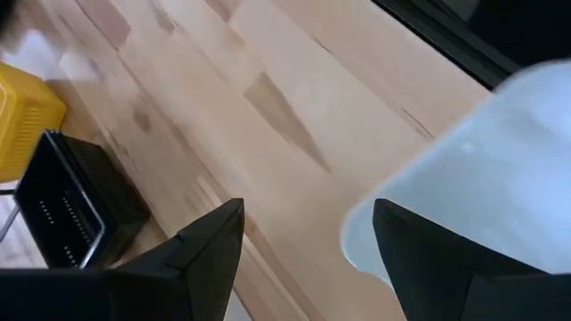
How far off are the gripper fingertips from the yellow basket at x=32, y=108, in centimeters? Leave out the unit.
44

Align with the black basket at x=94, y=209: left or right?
left

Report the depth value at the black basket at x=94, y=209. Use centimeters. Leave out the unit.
29

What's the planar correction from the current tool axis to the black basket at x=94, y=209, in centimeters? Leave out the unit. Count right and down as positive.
(-21, 9)

